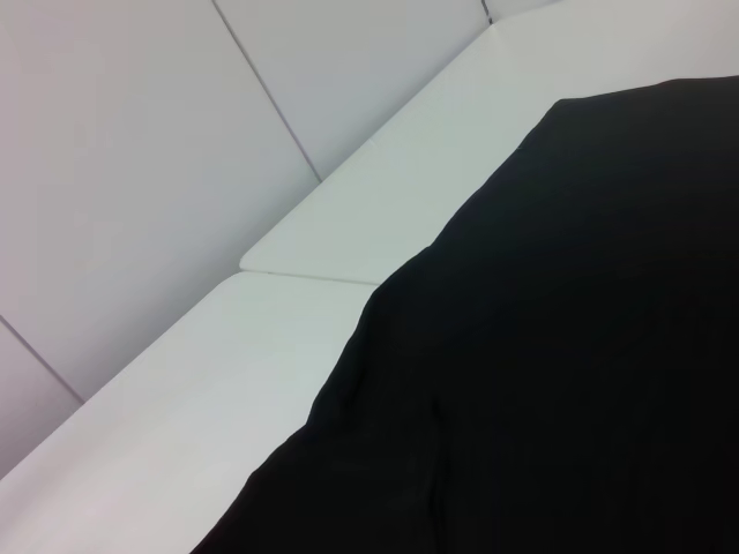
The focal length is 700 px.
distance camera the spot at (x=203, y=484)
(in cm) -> Around 51 centimeters
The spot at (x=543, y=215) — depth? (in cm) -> Around 56 centimeters
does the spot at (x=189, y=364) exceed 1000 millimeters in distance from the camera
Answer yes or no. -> No
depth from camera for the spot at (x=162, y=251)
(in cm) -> Around 81 centimeters
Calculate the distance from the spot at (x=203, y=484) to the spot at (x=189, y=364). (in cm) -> Around 18 centimeters
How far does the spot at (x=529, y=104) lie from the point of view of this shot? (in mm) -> Around 767 millimeters
